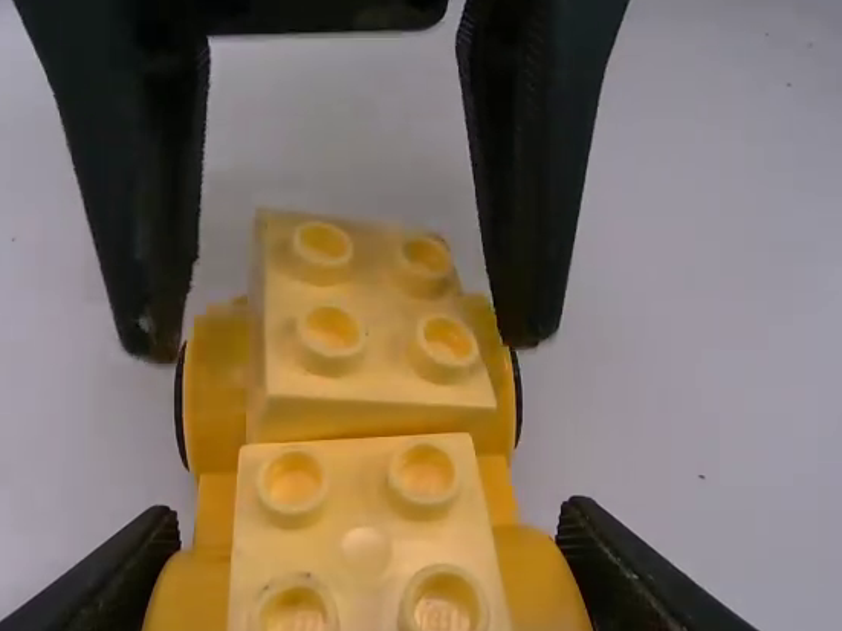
**please estimate depth for the studded block at 367,549**
about 2.7 inches

